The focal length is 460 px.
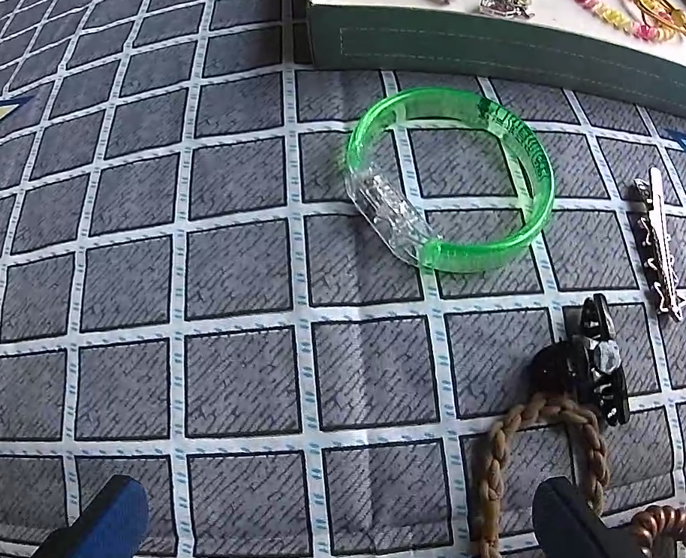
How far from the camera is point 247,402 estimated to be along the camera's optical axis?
0.137 m

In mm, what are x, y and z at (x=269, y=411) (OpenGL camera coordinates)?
(-23, -40, -136)

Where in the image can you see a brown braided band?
[530, 494]

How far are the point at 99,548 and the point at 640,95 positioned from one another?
26.7cm

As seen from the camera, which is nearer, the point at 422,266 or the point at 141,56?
the point at 422,266

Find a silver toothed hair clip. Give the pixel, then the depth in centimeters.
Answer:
(661, 242), 15.0 centimeters

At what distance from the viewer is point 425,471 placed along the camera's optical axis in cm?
12.7

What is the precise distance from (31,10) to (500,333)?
1.237ft

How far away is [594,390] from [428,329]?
0.059 meters

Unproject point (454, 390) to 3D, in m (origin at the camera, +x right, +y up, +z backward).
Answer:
(0.035, -0.034, -0.137)

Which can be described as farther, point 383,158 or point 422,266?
point 383,158

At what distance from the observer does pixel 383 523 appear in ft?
0.399

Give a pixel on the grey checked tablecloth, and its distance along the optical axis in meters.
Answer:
(260, 359), 0.142 meters

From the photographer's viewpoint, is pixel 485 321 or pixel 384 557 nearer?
pixel 384 557

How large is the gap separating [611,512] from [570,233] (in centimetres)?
10.1

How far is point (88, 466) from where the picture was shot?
0.422ft

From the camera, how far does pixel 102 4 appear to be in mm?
234

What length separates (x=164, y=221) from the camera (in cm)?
16.4

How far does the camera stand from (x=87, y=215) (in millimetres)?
166

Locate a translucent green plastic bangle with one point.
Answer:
[451,179]

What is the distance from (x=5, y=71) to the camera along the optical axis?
0.713 ft
